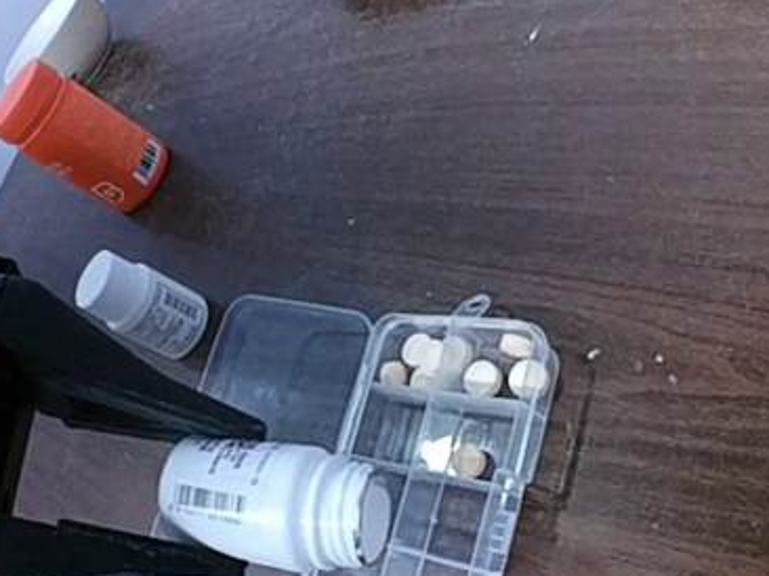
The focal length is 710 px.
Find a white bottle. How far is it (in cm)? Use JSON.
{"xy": [276, 505], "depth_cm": 16.4}
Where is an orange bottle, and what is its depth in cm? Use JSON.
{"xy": [47, 116], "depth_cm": 34.6}
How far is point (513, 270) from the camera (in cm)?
24.7
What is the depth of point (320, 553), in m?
0.165
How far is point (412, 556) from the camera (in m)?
0.226
